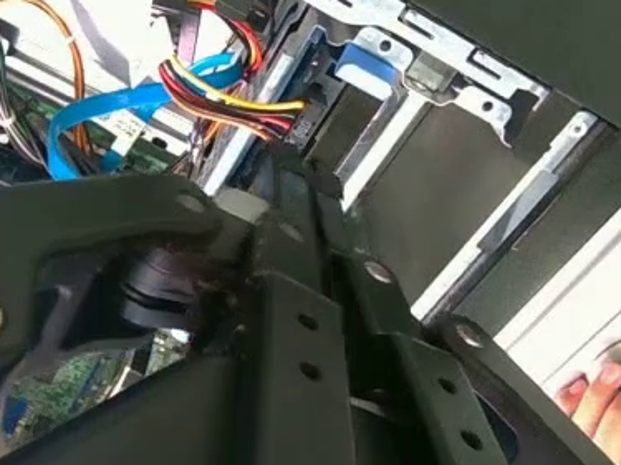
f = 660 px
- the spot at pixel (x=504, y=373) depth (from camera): 4.5 inches.
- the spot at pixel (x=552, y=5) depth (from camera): 6.6 inches.
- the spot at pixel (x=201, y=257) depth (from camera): 4.3 inches.
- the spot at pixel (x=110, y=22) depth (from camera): 13.1 inches.
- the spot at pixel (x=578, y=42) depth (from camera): 6.8 inches.
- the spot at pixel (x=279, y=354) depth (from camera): 3.2 inches.
